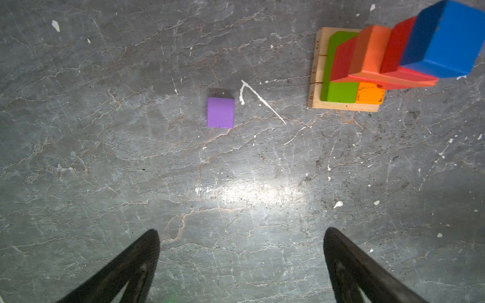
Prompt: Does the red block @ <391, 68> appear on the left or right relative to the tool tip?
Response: That's right.

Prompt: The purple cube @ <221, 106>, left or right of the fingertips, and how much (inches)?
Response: 0.8 inches left, approximately.

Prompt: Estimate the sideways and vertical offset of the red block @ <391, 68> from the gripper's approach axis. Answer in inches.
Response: To center the red block @ <391, 68> on the tool axis, the gripper moves 3.9 inches right and 3.1 inches up.

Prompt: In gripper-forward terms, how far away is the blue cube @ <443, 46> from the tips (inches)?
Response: 1.5 inches in the pointing direction.

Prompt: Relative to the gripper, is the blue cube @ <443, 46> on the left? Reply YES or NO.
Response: NO

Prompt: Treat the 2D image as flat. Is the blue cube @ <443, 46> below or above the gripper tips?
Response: The blue cube @ <443, 46> appears above the gripper tips in the 2D image.

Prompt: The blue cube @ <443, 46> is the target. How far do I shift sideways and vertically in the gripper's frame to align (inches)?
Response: Move the gripper 4.3 inches right and 3.5 inches up.

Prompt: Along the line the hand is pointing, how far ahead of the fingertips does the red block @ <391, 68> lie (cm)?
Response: 5.7 centimeters ahead.

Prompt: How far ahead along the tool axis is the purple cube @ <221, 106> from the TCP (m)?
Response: I'd say 0.118 meters.

